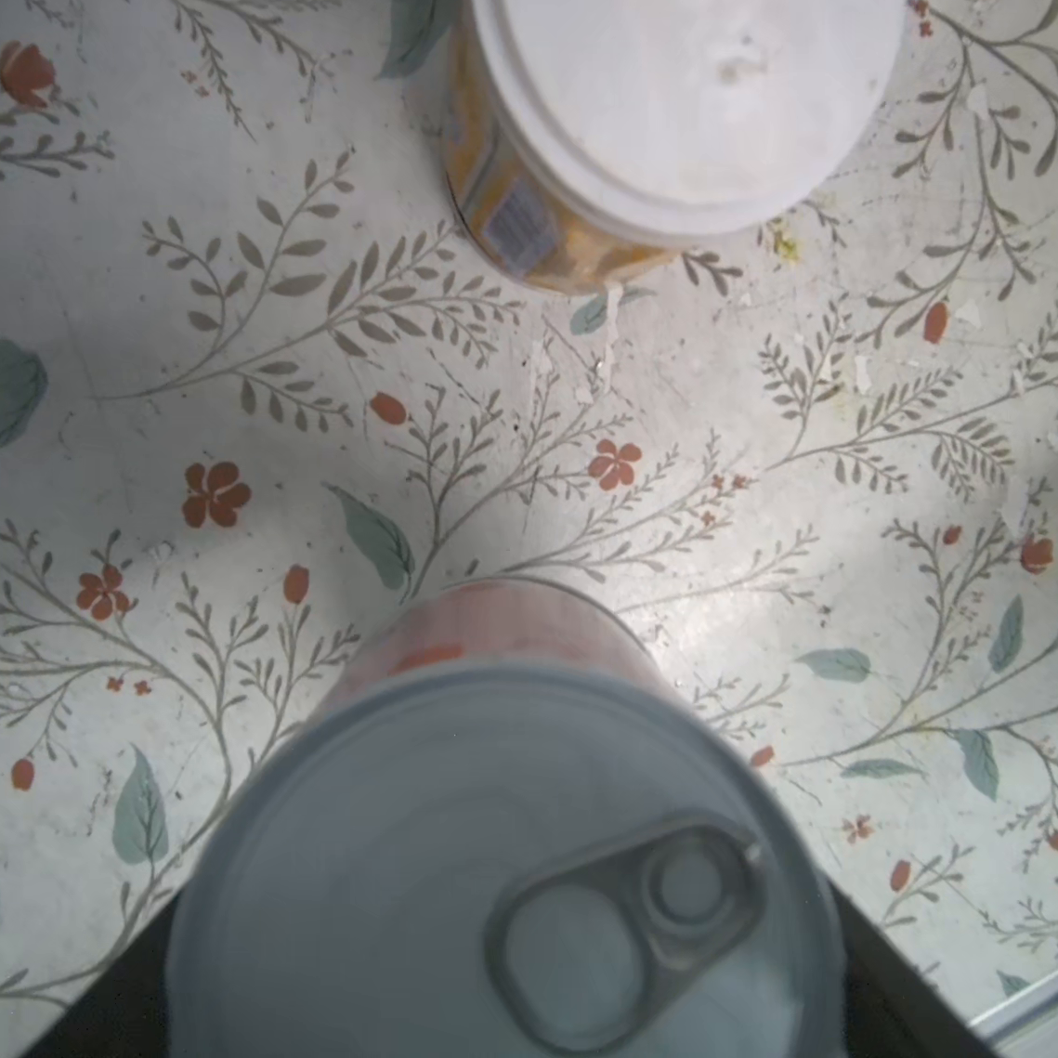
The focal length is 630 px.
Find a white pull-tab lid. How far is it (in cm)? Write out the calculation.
Location: (687, 74)
Edge pixels: (498, 98), (880, 98)
Size in pixels = 880 - 498 = 382 px
Physical size: about 5.8 cm
Depth = focal length * physical size / size in pixels = 630 * 5.8 / 382 = 9.6 cm
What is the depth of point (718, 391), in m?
0.17
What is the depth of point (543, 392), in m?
0.17
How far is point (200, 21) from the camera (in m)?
0.14
